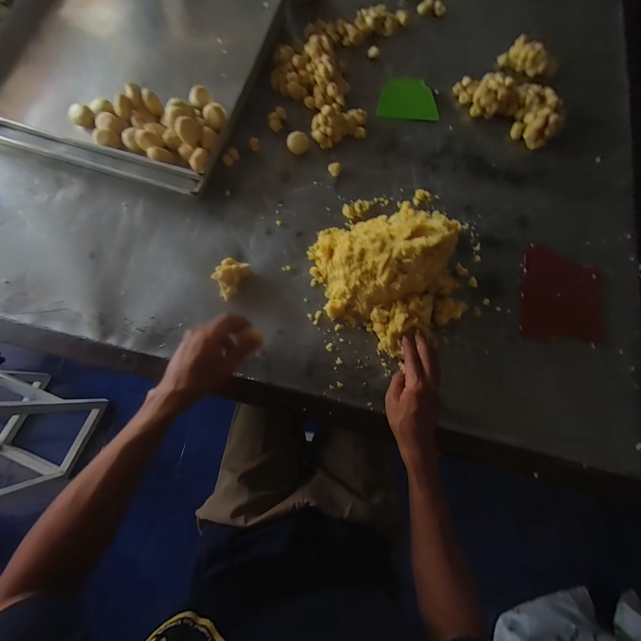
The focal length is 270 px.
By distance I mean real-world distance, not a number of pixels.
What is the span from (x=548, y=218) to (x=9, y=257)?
959 mm

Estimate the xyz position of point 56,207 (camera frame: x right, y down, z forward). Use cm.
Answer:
(-48.2, -20.6, 49.6)

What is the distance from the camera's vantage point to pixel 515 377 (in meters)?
0.45

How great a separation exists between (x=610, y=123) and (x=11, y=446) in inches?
80.47

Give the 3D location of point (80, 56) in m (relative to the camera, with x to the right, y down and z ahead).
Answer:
(-0.484, -0.534, 0.550)

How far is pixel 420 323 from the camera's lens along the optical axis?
1.460 ft

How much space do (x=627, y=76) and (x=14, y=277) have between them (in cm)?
129.2

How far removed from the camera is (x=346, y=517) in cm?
43.9

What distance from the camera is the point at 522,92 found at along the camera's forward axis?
55.2cm

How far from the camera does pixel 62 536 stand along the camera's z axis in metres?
0.28

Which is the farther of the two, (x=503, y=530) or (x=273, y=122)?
(x=503, y=530)

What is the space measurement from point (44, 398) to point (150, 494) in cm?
48.6

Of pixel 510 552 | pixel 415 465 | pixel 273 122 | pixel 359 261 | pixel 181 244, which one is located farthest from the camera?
pixel 510 552

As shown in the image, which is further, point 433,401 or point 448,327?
point 448,327

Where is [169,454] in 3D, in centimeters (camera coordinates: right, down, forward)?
(-57.0, 50.9, 103.0)

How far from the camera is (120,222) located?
1.632 ft

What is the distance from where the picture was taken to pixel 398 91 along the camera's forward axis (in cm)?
55.7

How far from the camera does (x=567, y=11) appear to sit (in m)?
0.68

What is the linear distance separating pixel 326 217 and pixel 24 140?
0.60 meters

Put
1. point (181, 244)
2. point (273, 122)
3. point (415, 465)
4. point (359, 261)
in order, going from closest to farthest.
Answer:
point (415, 465), point (359, 261), point (181, 244), point (273, 122)

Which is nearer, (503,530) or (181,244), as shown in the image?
(181,244)

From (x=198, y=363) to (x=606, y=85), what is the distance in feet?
3.36

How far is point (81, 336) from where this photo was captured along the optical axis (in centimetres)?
43.9
